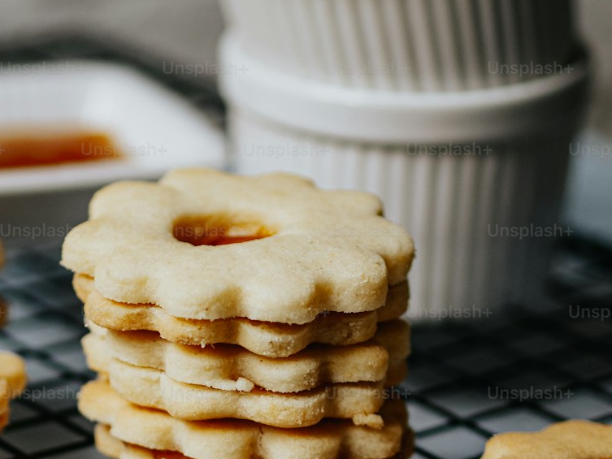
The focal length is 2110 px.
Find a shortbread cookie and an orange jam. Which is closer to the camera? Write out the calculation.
Shortbread cookie: at (238, 247), depth ≈ 39.1 cm
Orange jam: at (17, 147), depth ≈ 55.2 cm
Comparison: 39.1 < 55.2
Closer: shortbread cookie
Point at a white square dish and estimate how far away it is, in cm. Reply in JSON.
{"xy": [22, 106], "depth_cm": 56.5}
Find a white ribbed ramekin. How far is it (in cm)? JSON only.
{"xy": [426, 169], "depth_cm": 45.8}
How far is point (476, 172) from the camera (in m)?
0.46
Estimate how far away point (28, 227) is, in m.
0.51
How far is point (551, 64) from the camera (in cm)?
45.7
